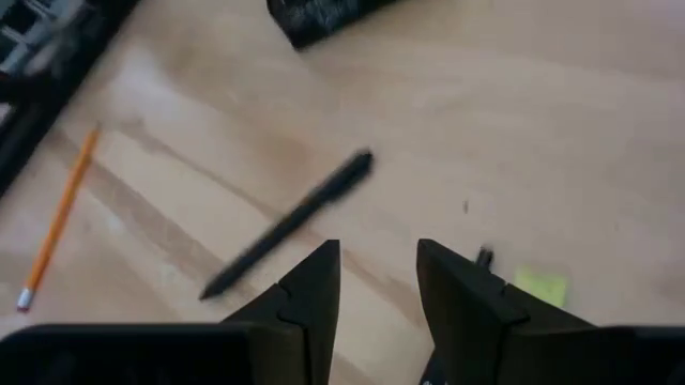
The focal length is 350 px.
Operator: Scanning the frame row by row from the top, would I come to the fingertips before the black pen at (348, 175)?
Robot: no
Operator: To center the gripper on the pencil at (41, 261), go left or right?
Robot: left
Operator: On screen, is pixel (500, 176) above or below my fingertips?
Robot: above
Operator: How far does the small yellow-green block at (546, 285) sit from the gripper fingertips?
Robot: 9.2 centimetres
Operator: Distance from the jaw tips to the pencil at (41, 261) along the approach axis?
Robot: 17.1 centimetres
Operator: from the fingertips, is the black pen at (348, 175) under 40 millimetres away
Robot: no
